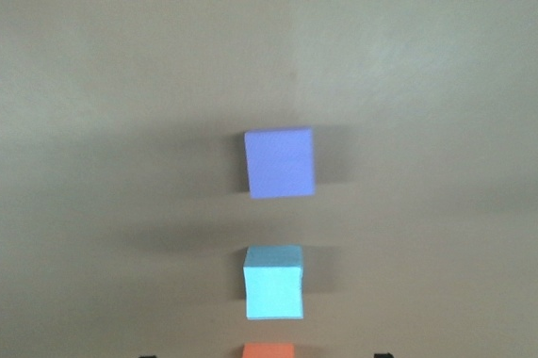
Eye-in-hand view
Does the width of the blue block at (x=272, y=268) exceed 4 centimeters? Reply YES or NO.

YES.

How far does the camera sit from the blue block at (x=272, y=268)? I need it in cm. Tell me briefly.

It's roughly 37.2 centimeters from the lens.

